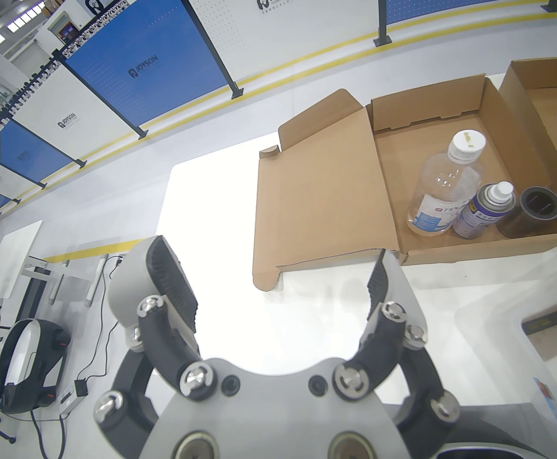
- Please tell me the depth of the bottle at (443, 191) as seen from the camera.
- 0.236 meters
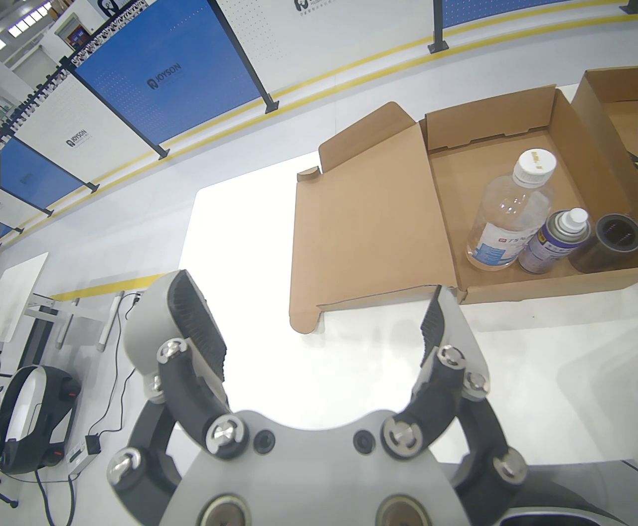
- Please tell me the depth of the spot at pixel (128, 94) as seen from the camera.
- 2.136 meters
